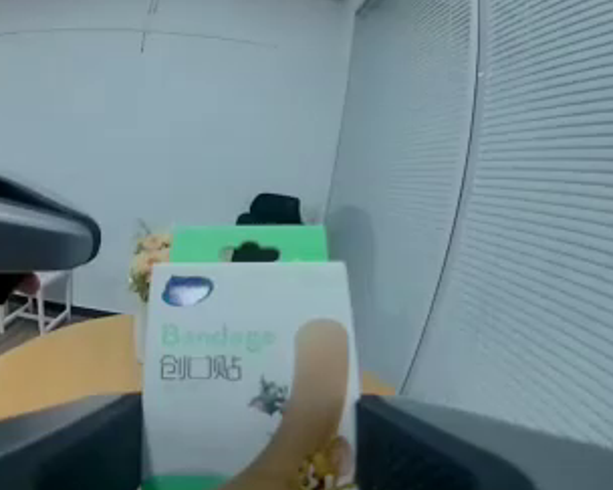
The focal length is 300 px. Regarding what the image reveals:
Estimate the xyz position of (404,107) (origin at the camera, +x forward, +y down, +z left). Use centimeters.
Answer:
(117.1, -54.0, -40.3)

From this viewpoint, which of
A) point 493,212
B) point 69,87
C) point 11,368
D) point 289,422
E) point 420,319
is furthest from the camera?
point 69,87

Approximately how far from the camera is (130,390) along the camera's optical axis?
20.67 inches

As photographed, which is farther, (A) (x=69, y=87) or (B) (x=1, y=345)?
(A) (x=69, y=87)

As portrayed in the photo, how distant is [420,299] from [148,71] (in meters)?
2.044

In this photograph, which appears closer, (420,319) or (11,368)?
(11,368)

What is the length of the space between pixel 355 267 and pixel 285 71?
1.378 m

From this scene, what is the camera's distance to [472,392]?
26.87 inches

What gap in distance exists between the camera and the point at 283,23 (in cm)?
181.2

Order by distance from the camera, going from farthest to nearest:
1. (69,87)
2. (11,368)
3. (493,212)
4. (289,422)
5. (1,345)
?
(69,87)
(1,345)
(493,212)
(11,368)
(289,422)

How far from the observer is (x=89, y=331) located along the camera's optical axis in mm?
667

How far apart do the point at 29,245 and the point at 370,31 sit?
6.243 feet

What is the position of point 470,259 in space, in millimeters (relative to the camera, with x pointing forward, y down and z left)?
(787, 36, -435)

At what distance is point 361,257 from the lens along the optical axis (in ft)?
4.585

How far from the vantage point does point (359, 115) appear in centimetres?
160.3

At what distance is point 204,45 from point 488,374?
2.220 meters

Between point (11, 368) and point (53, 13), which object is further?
point (53, 13)

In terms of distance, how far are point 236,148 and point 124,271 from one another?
47.28 inches

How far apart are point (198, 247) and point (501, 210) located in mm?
792

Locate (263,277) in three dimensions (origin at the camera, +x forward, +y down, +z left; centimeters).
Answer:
(10.2, 1.1, 1.4)

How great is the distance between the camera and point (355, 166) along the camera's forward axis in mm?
1590

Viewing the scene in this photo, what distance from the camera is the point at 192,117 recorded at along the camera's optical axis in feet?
5.952

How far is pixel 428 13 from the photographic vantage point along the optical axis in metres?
1.001
